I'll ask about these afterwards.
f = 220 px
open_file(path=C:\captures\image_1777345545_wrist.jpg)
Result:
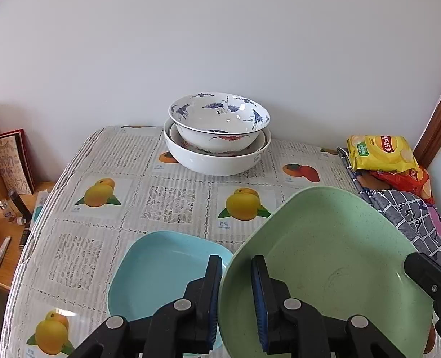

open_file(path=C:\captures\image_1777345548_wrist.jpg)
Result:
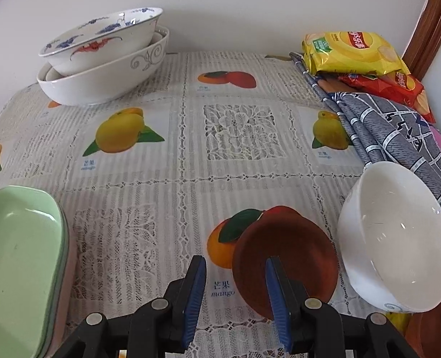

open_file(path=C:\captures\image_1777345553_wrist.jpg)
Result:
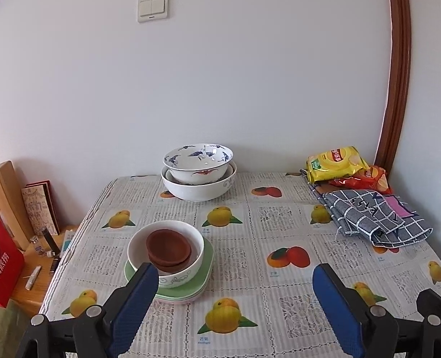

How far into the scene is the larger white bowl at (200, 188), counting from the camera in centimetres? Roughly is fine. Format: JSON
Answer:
{"answer_cm": 50}
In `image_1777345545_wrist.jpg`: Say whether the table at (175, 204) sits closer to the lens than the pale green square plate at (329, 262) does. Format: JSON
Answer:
{"answer": false}
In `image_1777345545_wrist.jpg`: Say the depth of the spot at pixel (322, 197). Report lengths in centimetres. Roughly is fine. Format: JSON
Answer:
{"answer_cm": 15}
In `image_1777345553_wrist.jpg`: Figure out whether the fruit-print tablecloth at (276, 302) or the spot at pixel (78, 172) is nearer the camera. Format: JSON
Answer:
{"answer": "fruit-print tablecloth at (276, 302)"}
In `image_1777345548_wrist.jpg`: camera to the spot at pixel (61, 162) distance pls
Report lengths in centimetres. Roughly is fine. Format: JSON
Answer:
{"answer_cm": 20}
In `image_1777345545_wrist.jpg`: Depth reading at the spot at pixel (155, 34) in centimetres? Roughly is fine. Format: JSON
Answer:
{"answer_cm": 38}
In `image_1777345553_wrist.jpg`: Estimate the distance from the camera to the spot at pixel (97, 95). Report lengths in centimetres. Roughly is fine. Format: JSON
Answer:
{"answer_cm": 58}
